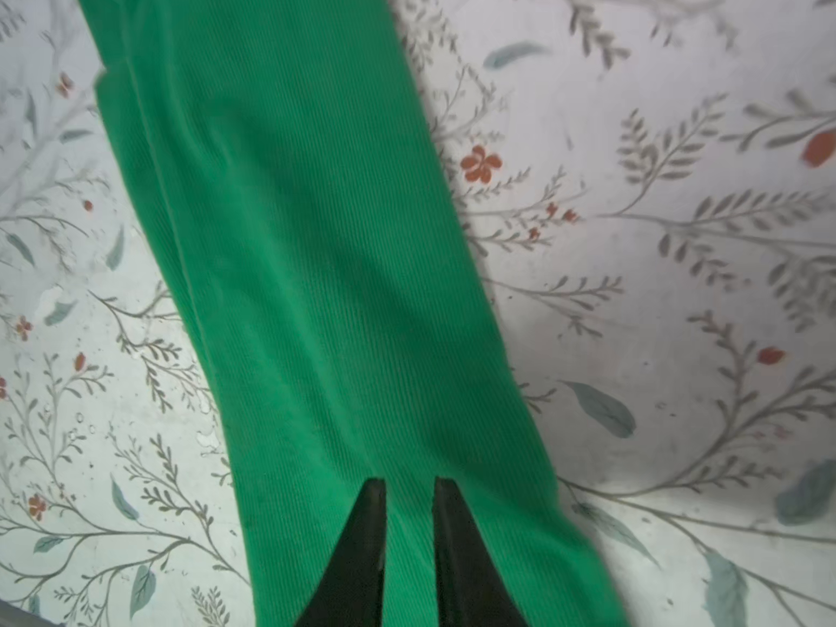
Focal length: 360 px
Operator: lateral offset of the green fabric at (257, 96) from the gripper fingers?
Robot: Left 6.5cm
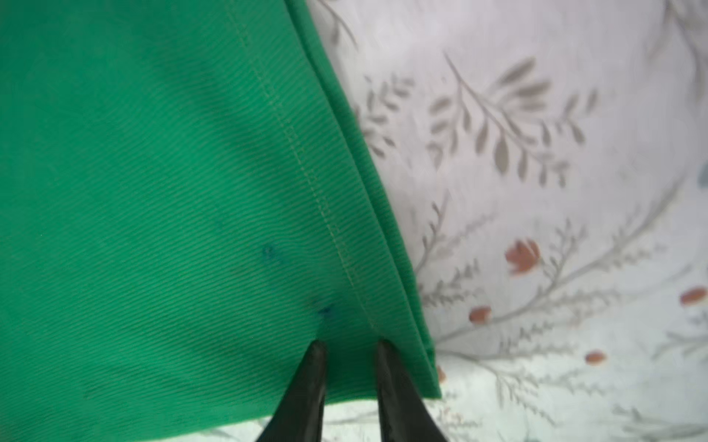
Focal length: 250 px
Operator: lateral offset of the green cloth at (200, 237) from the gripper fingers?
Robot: Left 5.3cm
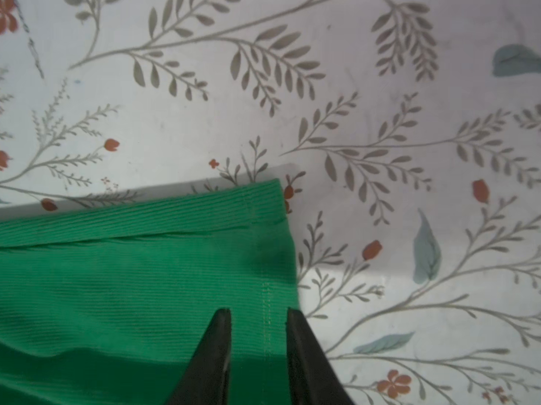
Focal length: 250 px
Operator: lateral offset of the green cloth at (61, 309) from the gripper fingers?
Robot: Left 9.8cm
